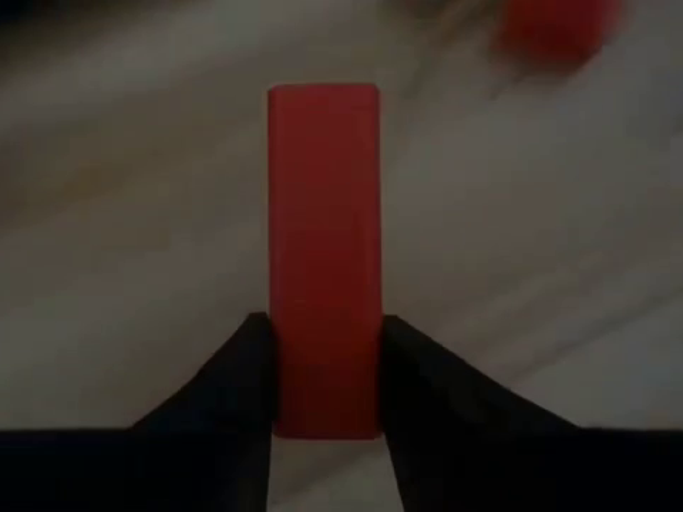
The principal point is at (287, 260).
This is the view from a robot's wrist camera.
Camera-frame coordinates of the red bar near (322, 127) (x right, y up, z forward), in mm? (8, 28, 97)
